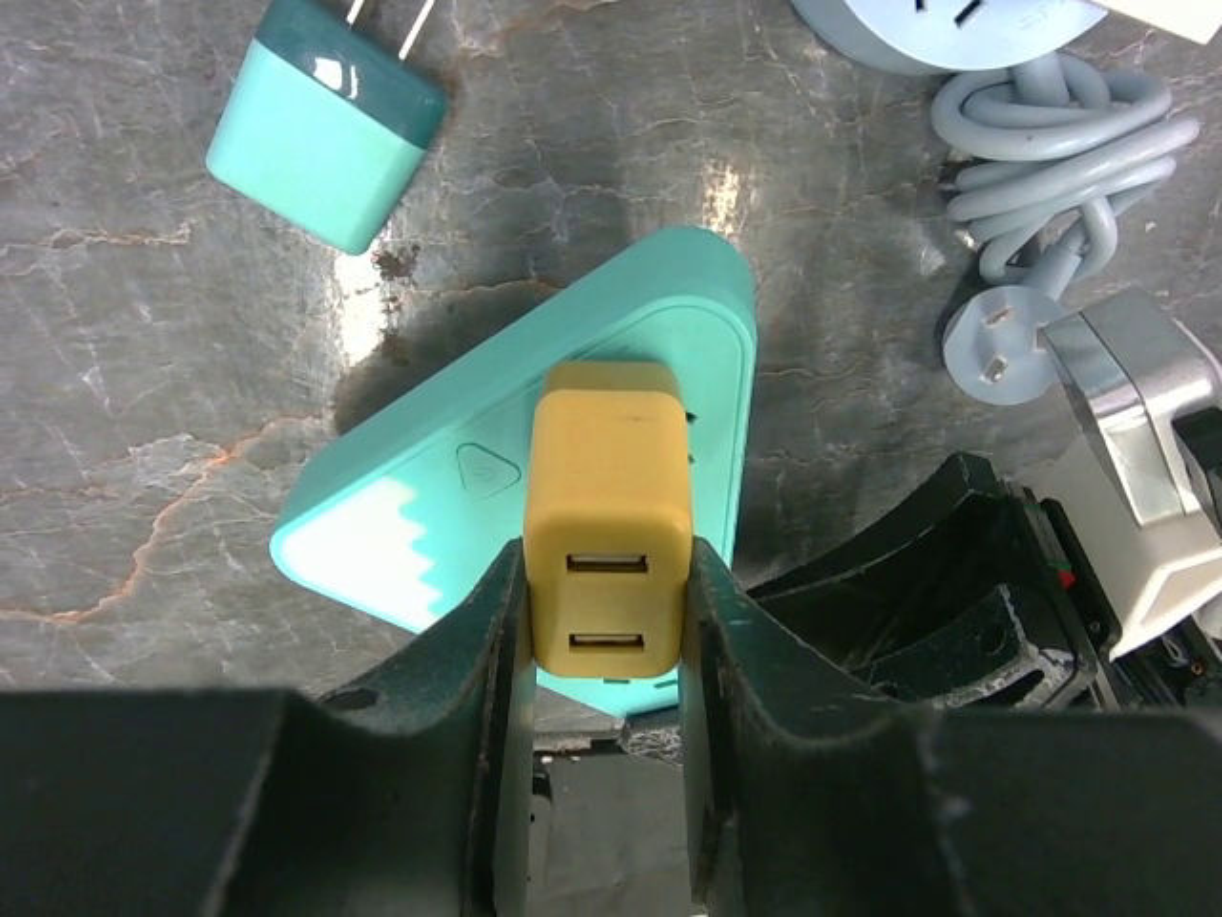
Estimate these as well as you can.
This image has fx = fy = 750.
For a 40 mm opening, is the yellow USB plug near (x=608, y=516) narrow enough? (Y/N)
Y.
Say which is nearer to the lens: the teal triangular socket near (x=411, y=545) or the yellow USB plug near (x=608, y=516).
The yellow USB plug is in front.
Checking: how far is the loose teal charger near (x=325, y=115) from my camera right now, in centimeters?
Approximately 16.6 cm.
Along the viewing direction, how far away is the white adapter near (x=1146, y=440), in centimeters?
About 15.5 cm.
